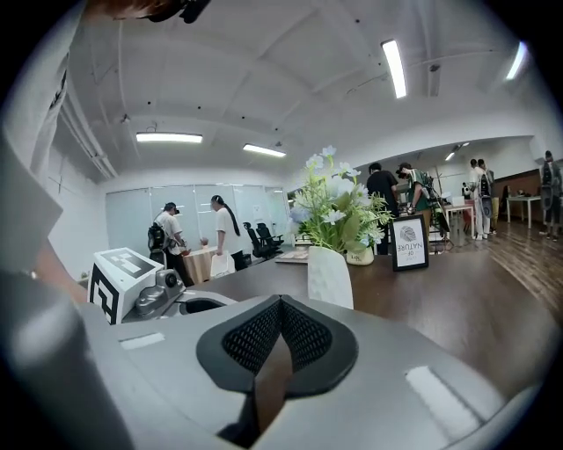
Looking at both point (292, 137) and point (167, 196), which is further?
point (292, 137)

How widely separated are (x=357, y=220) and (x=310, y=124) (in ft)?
14.043

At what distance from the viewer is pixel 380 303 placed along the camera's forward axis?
0.890 ft

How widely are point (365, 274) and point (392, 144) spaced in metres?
3.644

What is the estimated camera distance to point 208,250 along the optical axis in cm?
232.7

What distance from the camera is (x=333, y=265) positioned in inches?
6.57

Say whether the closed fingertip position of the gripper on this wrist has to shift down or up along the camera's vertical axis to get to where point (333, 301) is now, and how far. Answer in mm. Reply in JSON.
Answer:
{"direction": "down", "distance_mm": 50}

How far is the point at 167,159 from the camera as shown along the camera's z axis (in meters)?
2.529

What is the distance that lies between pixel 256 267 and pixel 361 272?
581 mm

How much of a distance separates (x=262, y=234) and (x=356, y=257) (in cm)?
307.6

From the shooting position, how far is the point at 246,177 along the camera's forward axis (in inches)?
155.43

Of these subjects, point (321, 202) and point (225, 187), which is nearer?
point (321, 202)

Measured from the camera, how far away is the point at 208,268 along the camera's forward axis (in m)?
2.072

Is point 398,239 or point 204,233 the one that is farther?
point 204,233

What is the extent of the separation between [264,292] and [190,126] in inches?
148.06

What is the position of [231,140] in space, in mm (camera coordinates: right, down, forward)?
(-1388, -2445, 3209)

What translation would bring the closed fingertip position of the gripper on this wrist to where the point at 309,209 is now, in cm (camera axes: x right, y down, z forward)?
(4.7, -7.8, 8.0)

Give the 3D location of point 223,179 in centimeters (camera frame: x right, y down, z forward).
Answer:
(-162.9, -134.8, 347.8)

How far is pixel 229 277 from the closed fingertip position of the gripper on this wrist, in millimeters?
688

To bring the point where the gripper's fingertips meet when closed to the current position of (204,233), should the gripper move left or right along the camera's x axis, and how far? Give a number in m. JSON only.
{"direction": "left", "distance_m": 1.890}

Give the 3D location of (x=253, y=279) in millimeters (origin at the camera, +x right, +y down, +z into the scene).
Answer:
(-134, 257, 613)

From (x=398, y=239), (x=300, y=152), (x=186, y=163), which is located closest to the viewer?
(x=398, y=239)

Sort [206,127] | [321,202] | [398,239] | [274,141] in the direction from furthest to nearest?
[274,141]
[206,127]
[398,239]
[321,202]

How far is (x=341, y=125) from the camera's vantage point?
118.96 inches

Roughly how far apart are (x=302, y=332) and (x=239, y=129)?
3.850m

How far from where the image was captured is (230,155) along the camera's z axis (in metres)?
3.637

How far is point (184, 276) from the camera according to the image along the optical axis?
1822 millimetres
